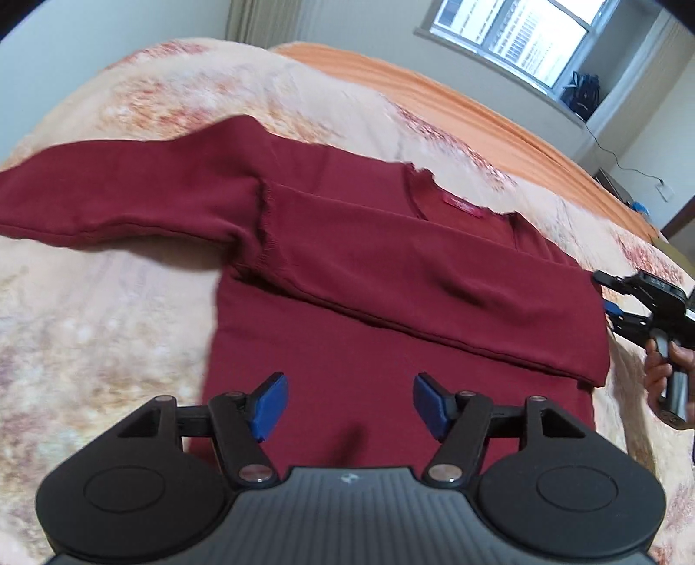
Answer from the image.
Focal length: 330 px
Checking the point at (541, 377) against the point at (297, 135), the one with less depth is the point at (541, 377).
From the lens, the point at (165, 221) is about 19.7 cm away.
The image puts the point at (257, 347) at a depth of 22.2 cm.
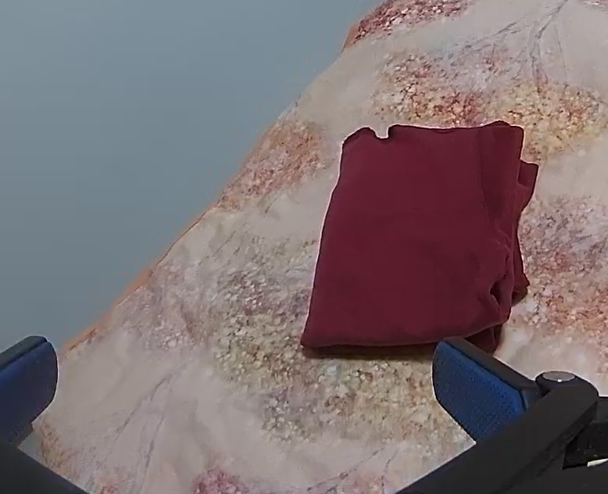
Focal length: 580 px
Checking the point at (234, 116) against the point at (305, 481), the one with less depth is the point at (305, 481).
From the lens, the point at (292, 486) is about 49.5 cm away.
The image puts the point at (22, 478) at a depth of 6.1 cm.
